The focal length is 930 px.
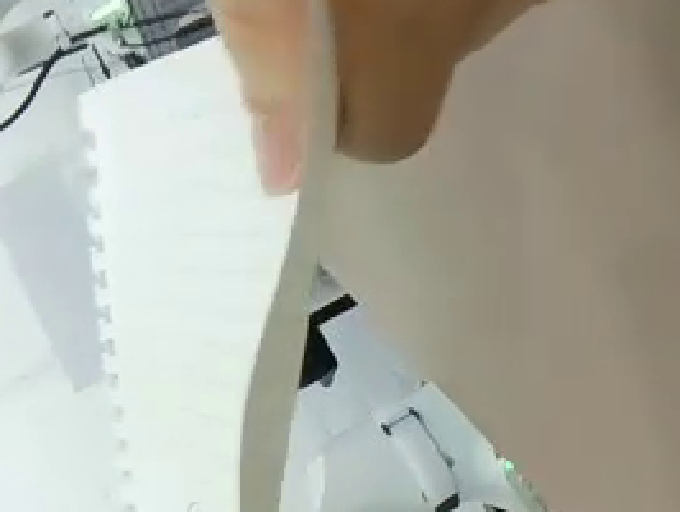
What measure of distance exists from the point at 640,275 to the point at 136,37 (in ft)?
6.499

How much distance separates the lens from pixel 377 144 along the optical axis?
143mm

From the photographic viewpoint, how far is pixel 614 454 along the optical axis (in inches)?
16.44

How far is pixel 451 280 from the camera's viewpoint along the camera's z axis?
530mm

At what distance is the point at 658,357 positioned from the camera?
337 millimetres

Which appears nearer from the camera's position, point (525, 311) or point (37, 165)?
point (525, 311)

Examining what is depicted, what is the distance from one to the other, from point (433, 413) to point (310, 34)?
680 millimetres

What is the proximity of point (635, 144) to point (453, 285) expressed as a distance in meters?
0.248

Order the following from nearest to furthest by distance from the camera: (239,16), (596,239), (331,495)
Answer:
(239,16), (596,239), (331,495)

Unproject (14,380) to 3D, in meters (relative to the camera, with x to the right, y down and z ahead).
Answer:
(-1.061, 0.382, 2.878)

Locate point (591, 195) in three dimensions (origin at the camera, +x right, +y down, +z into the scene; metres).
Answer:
(0.091, -0.023, 0.329)

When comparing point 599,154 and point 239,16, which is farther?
point 599,154

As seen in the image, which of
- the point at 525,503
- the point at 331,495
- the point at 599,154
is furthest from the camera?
the point at 525,503

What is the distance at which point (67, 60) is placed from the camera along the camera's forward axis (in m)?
2.446

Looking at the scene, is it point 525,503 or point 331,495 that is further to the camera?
point 525,503

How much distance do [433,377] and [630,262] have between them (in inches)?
14.15

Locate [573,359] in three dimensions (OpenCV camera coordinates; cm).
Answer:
(10.7, 4.6, 41.5)

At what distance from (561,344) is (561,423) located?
0.066 metres

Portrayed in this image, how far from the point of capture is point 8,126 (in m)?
2.410

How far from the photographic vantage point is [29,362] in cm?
285.5

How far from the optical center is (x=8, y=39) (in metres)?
2.143

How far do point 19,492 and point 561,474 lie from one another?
2385 mm

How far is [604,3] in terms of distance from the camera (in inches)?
10.42
